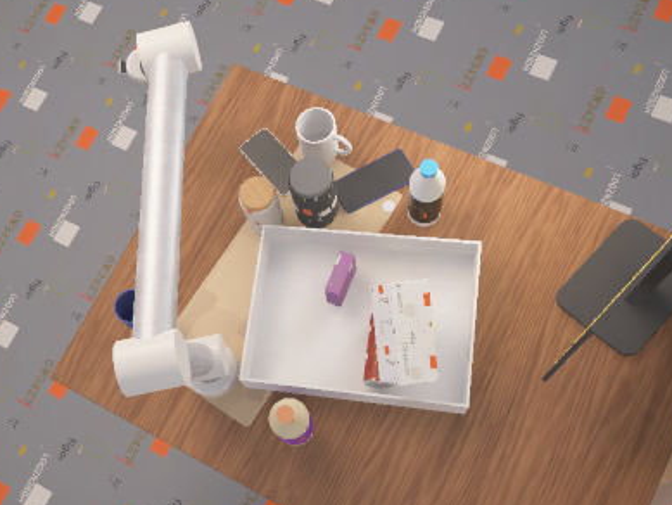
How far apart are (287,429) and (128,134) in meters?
1.624

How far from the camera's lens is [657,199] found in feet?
7.930

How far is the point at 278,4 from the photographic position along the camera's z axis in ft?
9.043

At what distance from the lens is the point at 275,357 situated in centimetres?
146.4

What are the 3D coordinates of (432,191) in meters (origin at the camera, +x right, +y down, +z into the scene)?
(0.167, -0.106, 1.407)

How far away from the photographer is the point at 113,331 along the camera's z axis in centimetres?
150.6

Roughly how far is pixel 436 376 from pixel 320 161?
434mm

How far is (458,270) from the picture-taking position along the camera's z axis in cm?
150.1

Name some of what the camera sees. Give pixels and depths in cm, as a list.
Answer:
- bottle [425, 194]: 141.1 cm
- box [405, 332]: 129.5 cm
- phone [270, 159]: 160.3 cm
- jar [259, 203]: 142.8 cm

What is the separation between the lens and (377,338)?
1378mm

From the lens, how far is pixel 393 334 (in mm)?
1305

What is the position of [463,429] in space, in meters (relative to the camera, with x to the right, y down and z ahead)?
(0.226, 0.315, 1.401)

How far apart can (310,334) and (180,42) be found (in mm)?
580

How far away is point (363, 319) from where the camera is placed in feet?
4.854
